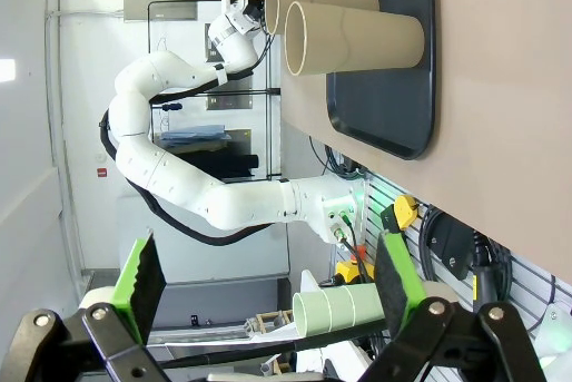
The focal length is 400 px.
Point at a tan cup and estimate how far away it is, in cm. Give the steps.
Pixel: (329, 38)
Opposite edges: (354, 9), (354, 70)
Size in the image = 70 - 9 = 61 px
Physical size ≈ 7.1 cm
Depth = focal length × physical size / size in the image = 400 × 7.1 / 61 = 46.6 cm
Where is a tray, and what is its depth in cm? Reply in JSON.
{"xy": [382, 107], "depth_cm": 57.6}
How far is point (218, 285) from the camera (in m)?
4.76
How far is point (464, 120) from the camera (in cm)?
40.0
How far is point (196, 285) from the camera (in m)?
4.71
